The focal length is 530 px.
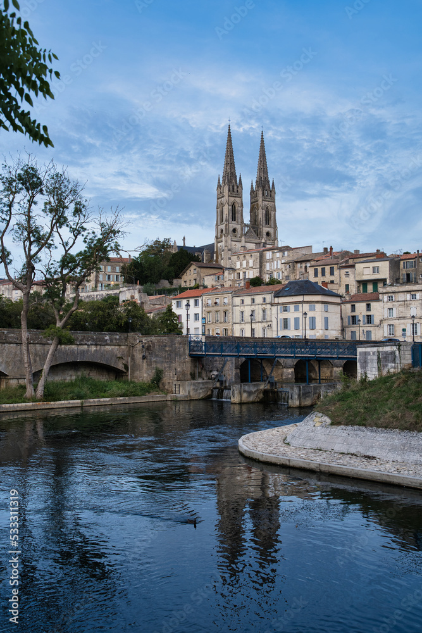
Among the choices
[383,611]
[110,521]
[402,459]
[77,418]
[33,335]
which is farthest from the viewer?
[33,335]

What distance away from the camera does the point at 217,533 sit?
11.7 m

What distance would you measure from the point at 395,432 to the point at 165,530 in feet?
25.6

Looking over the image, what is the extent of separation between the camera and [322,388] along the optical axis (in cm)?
3841

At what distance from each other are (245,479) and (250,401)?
23535mm

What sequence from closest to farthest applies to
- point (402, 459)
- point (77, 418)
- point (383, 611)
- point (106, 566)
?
point (383, 611), point (106, 566), point (402, 459), point (77, 418)

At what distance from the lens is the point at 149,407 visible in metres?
35.8

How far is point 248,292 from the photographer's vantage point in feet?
225

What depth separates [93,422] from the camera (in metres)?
28.1

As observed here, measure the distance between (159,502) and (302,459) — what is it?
490cm

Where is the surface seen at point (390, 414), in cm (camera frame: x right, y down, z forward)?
(562, 306, 1669)

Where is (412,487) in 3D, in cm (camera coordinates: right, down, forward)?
(527, 447, 1399)

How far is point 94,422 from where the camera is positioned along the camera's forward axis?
92.2ft

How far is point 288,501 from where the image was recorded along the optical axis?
1363 centimetres

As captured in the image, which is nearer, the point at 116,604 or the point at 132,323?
the point at 116,604

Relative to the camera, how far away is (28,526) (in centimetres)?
1211

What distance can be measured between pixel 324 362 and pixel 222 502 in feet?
129

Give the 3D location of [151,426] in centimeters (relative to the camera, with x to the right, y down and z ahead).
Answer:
(-301, 559, 2702)

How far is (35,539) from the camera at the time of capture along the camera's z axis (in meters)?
11.3

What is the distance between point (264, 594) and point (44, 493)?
25.8 feet

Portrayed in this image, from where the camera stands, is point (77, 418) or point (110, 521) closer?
point (110, 521)

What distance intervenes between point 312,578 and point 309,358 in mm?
34279

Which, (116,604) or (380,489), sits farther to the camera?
(380,489)
